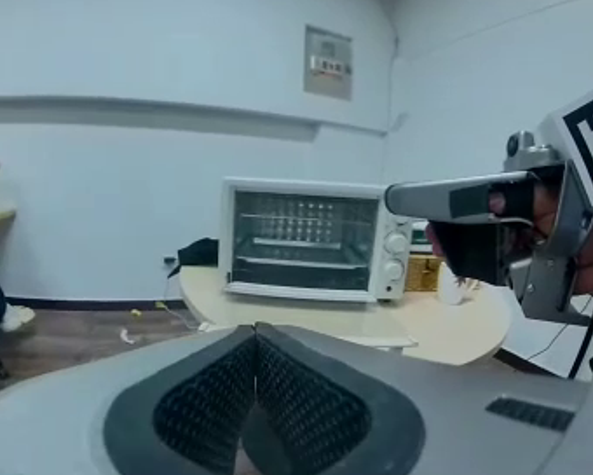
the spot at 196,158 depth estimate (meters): 1.61
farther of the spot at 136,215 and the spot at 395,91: spot at 395,91
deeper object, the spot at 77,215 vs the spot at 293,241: spot at 77,215
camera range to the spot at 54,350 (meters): 1.10
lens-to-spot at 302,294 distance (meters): 0.60
